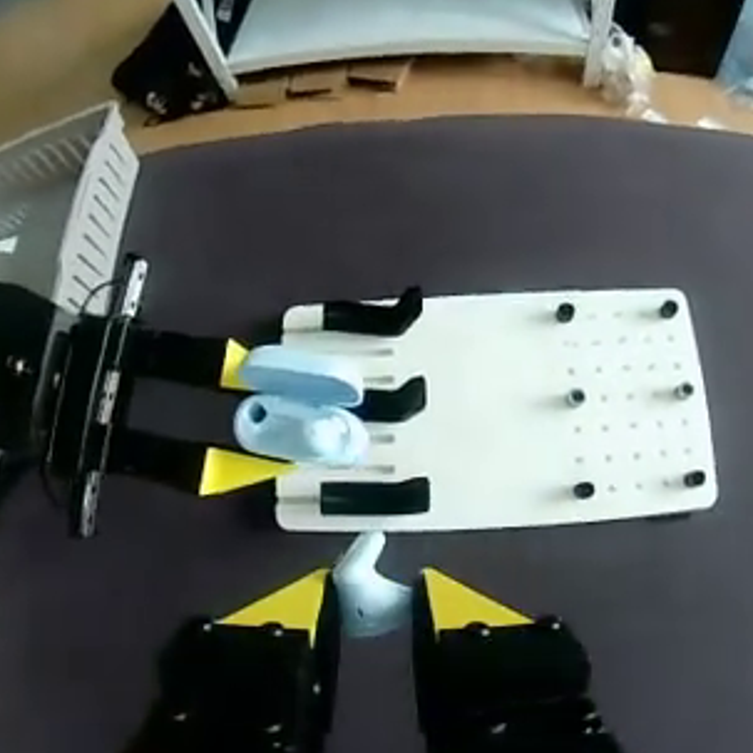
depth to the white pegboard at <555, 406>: 33.3 centimetres
